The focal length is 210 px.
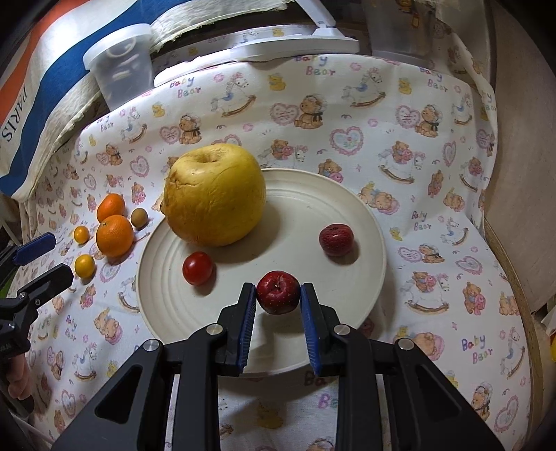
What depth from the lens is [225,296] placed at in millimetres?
149

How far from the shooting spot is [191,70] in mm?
188

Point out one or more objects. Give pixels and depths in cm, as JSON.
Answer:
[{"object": "red cherry tomato", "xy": [197, 268], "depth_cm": 15.0}, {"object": "cream plate", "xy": [365, 222], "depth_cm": 16.1}, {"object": "small red apple", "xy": [336, 239], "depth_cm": 14.9}, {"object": "big yellow citrus", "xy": [215, 194], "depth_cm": 13.7}]

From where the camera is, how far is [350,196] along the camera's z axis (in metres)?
0.177

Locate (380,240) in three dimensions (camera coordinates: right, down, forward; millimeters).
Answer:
(72, 5, 139)

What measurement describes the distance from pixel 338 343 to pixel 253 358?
6.3 cm

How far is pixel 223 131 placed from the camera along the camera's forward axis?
206mm

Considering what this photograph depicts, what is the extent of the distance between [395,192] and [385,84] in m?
0.117

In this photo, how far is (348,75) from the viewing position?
0.504 ft

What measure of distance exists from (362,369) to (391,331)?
0.092m

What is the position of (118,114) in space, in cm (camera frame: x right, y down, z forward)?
(-19.8, -14.8, 17.6)

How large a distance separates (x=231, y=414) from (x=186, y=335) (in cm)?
6.2

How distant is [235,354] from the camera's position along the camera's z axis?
66mm

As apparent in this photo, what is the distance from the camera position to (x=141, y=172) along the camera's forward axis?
0.242m

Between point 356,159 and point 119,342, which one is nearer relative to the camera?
point 119,342

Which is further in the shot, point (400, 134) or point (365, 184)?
point (365, 184)

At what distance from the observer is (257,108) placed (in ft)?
0.610

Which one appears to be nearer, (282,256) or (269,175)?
(282,256)
